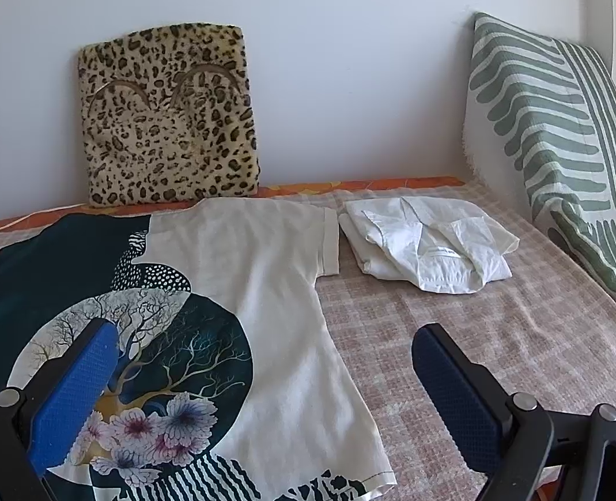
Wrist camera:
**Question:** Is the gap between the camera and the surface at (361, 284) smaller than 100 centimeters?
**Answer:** Yes

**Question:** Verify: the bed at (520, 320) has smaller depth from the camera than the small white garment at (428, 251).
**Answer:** Yes

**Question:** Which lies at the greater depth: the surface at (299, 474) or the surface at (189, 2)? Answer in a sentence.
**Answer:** Of the surface at (299, 474) and the surface at (189, 2), the one with the larger depth is the surface at (189, 2).

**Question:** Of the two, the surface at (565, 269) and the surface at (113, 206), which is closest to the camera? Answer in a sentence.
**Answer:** Depth-wise, of the surface at (565, 269) and the surface at (113, 206), the nearer is the surface at (565, 269).

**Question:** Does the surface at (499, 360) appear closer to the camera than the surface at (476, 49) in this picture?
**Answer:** Yes

